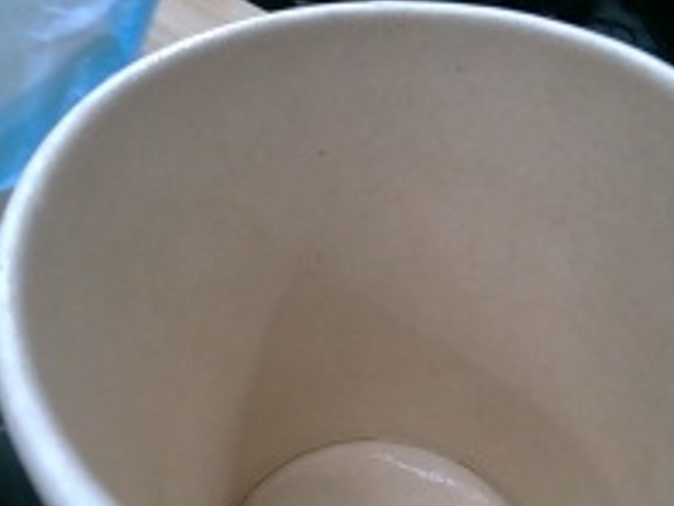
How far off is the point at (297, 208) from whoever took this picture (metres)? Reply in plain English.
0.123 m, roughly.
What depth does the camera see the point at (197, 204) at (metres)? Reply in plain English.
Roughly 0.103 m from the viewpoint.
the depth at the point at (201, 153) (metres)? Reply in plain English.
It's 0.099 m away.
How far is the point at (297, 208) away from the point at (139, 211) (metres)? Reply in plain English.
Around 0.037 m, point to point.
From the camera, how far is the point at (139, 211) (metres)? Reply in plain English.
Estimated at 0.091 m.
Is the point at (263, 94) farther from the camera than the point at (15, 504), or is it the other way around? Reply in plain English.
The point at (263, 94) is the more distant one.
camera to the point at (180, 180) distance pls
(in metres) Reply in plain English.
0.096 m.
